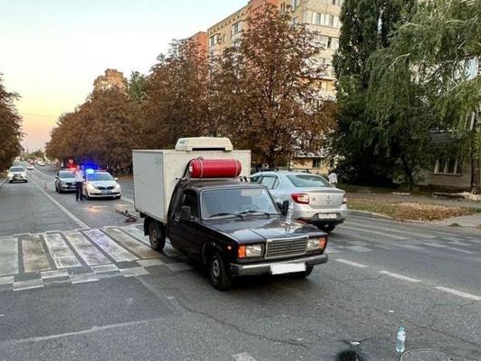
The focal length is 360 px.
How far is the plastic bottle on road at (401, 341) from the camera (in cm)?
363.3
